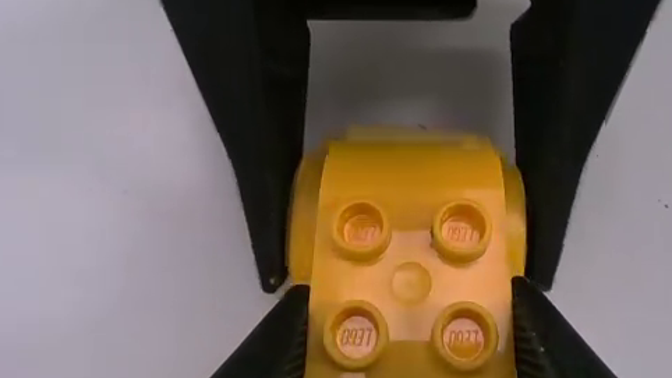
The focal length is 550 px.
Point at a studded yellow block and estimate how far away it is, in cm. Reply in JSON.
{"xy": [406, 243], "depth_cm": 8.9}
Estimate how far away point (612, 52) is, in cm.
10.8
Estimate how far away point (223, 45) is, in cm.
10.7
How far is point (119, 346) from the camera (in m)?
0.140
